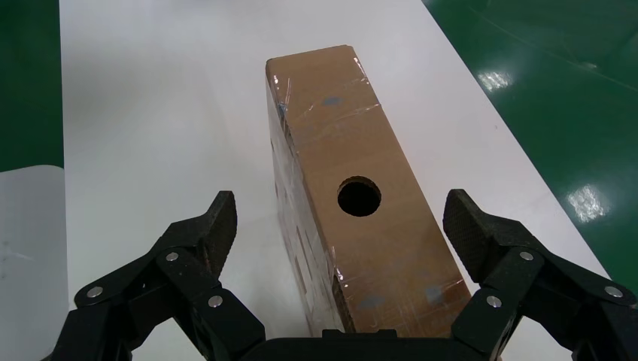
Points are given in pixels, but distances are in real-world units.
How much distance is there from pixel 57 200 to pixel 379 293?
0.727 meters

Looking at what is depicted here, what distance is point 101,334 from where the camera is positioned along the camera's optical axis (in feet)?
0.240

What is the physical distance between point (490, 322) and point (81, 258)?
41.8 cm

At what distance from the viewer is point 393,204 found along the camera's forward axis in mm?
143

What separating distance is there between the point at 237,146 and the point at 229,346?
37.5 cm

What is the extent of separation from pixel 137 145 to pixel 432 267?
1.339 ft

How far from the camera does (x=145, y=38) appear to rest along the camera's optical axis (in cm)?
49.4

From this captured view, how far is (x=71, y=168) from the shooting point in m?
0.398

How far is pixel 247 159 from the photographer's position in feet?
1.364

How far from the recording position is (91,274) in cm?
35.1

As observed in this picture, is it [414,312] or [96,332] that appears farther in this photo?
[414,312]

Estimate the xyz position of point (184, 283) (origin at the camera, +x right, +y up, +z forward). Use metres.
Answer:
(-0.036, -0.027, 0.087)

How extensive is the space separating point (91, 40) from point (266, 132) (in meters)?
0.317

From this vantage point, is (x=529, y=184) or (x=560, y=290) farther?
(x=529, y=184)

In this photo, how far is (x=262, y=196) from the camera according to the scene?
397 mm

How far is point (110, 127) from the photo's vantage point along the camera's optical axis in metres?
0.427

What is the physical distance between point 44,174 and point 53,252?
167 mm

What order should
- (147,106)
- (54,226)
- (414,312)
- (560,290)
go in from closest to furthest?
1. (560,290)
2. (414,312)
3. (147,106)
4. (54,226)

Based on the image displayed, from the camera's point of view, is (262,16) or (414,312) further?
(262,16)

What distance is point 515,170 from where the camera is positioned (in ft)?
1.441

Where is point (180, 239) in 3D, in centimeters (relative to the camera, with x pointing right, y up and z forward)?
(-4.6, -1.8, 10.8)

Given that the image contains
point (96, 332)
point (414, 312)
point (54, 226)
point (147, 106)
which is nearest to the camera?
point (96, 332)

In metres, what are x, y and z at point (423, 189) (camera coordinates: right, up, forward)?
(0.131, -0.007, 0.420)
